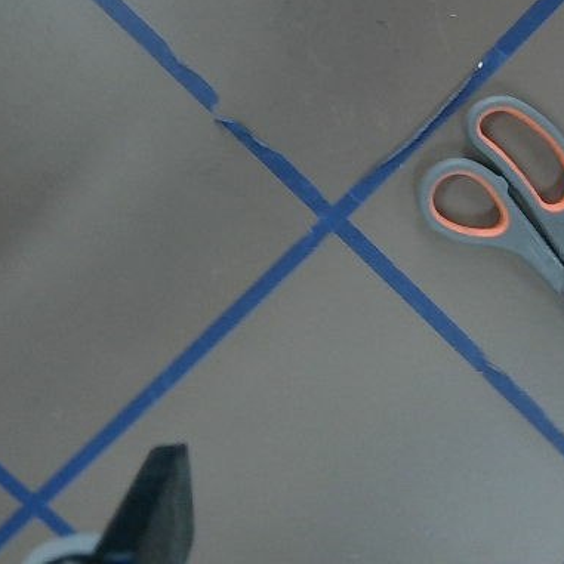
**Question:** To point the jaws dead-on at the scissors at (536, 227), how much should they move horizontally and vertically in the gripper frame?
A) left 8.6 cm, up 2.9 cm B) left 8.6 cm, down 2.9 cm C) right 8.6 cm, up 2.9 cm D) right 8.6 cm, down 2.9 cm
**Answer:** C) right 8.6 cm, up 2.9 cm

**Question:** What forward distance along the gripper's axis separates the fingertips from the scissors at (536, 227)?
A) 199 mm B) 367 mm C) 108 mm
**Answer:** A) 199 mm

